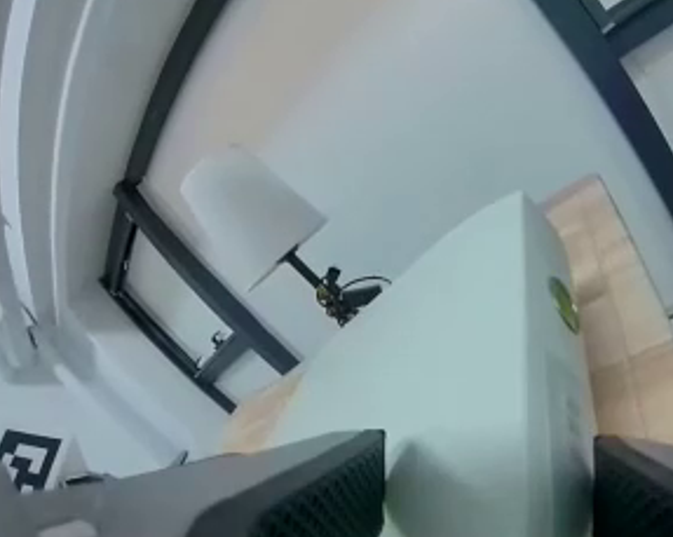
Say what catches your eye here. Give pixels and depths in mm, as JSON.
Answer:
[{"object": "box", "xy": [481, 442], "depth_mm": 84}]

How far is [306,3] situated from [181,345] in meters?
1.992

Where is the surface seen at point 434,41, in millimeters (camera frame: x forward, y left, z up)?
(730, -188, 533)

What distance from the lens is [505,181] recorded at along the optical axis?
31.58 inches

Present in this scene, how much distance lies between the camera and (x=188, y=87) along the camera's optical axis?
3.933ft

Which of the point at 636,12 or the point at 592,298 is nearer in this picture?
the point at 592,298

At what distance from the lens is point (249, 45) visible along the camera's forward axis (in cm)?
99.9

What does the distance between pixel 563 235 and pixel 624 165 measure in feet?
1.694

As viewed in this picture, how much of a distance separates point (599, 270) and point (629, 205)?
0.643m

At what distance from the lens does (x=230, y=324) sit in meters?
1.680

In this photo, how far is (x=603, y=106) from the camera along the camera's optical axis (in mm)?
586

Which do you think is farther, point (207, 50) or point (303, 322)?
point (303, 322)

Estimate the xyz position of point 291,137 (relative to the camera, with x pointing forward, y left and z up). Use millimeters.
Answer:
(1075, 145, 381)

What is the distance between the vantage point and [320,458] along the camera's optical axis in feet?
0.260

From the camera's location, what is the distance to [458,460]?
88mm

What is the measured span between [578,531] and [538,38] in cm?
86.2

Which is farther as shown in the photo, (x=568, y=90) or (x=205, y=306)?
(x=205, y=306)

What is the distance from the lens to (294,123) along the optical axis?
1.047m
